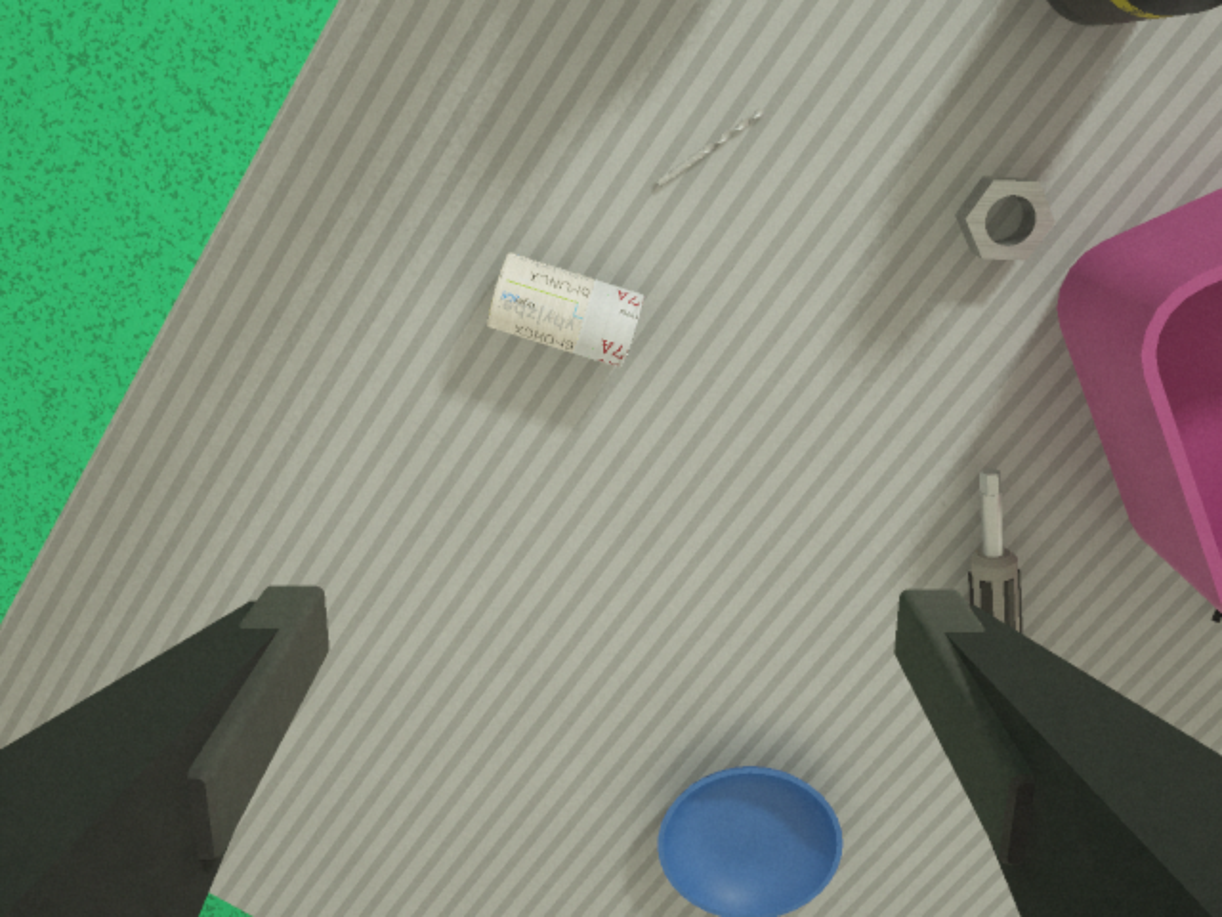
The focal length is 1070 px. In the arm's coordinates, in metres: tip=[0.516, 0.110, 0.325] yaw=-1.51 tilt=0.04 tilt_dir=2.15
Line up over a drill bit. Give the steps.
Drill bit: at (707, 149)
Where the gripper would land: (643, 219)
Error right in the image ≈ 0.027 m
Error up in the image ≈ 0.029 m
Image right, in the arm's axes = (cos(yaw), sin(yaw)) = (cos(-1.51), sin(-1.51)) = (0.061, -0.998)
Image up, in the arm's axes = (-sin(yaw), cos(yaw)) = (0.998, 0.061)
Move = error right × image right + error up × image up = 0.027 × (0.061, -0.998) + 0.029 × (0.998, 0.061) = (0.031, -0.025) m
New position = tip + move = (0.516, 0.110) + (0.031, -0.025) = (0.547, 0.085) m
Distance to move = √(0.031² + (-0.025)²) = 0.040 m
Lined up before moving (within 0.02 m)? 0.040 ≥ 0.02, so no
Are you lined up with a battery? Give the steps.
Battery: at (564, 310)
Where the gripper would land: (643, 219)
Error right in the image ≈ -0.033 m
Error up in the image ≈ -0.033 m
Image right, in the arm's axes = (cos(yaw), sin(yaw)) = (cos(-1.51), sin(-1.51)) = (0.061, -0.998)
Image up, in the arm's axes = (-sin(yaw), cos(yaw)) = (0.998, 0.061)
Move = error right × image right + error up × image up = -0.033 × (0.061, -0.998) + (-0.033) × (0.998, 0.061) = (-0.035, 0.031) m
New position = tip + move = (0.516, 0.110) + (-0.035, 0.031) = (0.481, 0.141) m
Distance to move = √((-0.035)² + 0.031²) = 0.047 m
Lined up (within 0.02 m)? 0.047 ≥ 0.02, so no
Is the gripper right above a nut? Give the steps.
Nut: at (1022, 235)
Where the gripper would land: (643, 219)
Error right in the image ≈ 0.160 m
Error up in the image ≈ -0.005 m
Image right, in the arm's axes = (cos(yaw), sin(yaw)) = (cos(-1.51), sin(-1.51)) = (0.061, -0.998)
Image up, in the arm's axes = (-sin(yaw), cos(yaw)) = (0.998, 0.061)
Move = error right × image right + error up × image up = 0.160 × (0.061, -0.998) + (-0.005) × (0.998, 0.061) = (0.005, -0.160) m
New position = tip + move = (0.516, 0.110) + (0.005, -0.160) = (0.521, -0.050) m
Distance to move = √(0.005² + (-0.160)²) = 0.160 m
Lined up (within 0.02 m)? 0.160 ≥ 0.02, so no
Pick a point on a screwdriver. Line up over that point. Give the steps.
Screwdriver: at (995, 560)
Where the gripper would land: (643, 219)
Error right in the image ≈ 0.163 m
Error up in the image ≈ -0.151 m
Image right, in the arm's axes = (cos(yaw), sin(yaw)) = (cos(-1.51), sin(-1.51)) = (0.061, -0.998)
Image up, in the arm's axes = (-sin(yaw), cos(yaw)) = (0.998, 0.061)
Move = error right × image right + error up × image up = 0.163 × (0.061, -0.998) + (-0.151) × (0.998, 0.061) = (-0.141, -0.172) m
New position = tip + move = (0.516, 0.110) + (-0.141, -0.172) = (0.375, -0.062) m
Distance to move = √((-0.141)² + (-0.172)²) = 0.222 m
Lined up before moving (within 0.02 m)? 0.222 ≥ 0.02, so no
